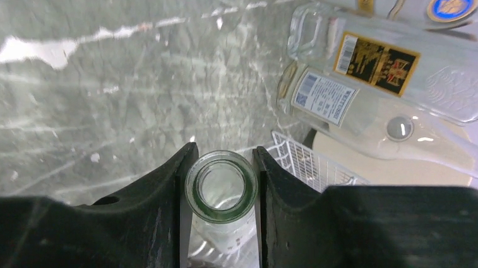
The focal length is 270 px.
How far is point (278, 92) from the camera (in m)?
0.360
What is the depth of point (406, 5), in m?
0.224
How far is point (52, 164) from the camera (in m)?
0.173
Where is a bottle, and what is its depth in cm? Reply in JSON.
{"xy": [398, 60], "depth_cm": 24.8}
